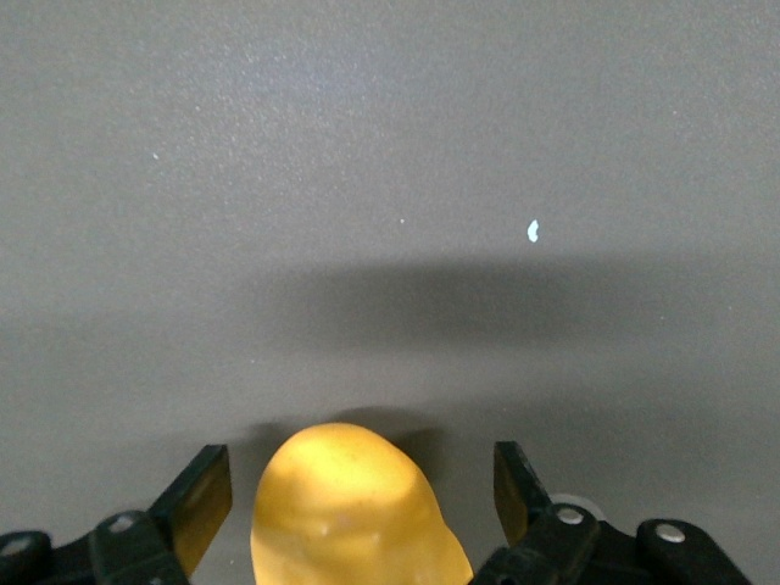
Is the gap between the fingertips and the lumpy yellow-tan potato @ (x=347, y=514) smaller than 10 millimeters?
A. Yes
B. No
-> B. No
